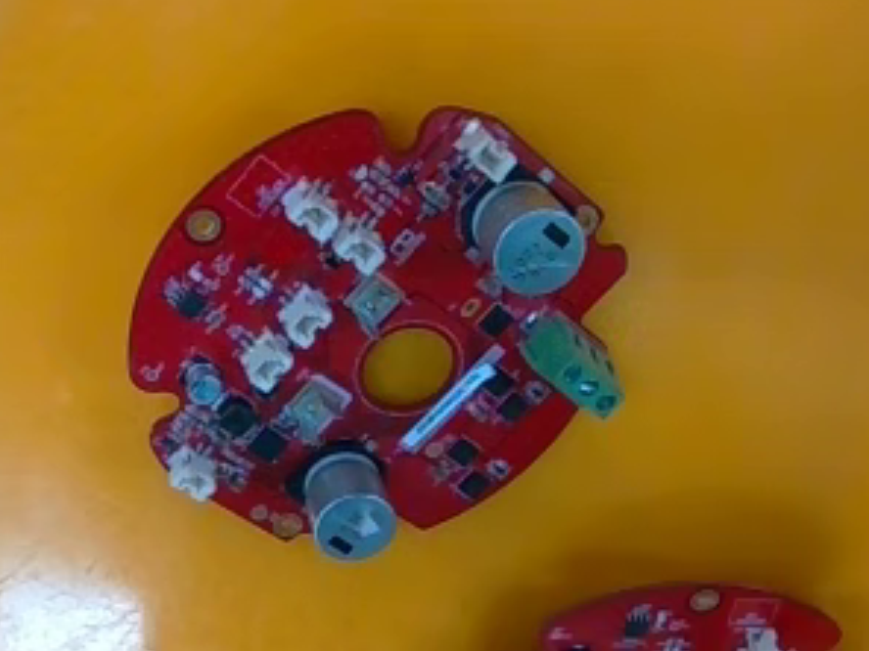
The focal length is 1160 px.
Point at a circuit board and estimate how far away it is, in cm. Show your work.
Location: (262, 312)
Opposite edges: (133, 324), (576, 324)
Size in the image = 576 - 133 = 443 px
Actual size ≈ 8.3 cm
Depth = focal length * actual size / size in the image = 1160 * 8.3 / 443 = 21.7 cm
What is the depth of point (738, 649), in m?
0.24
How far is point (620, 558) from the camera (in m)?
0.25
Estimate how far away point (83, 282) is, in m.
0.22
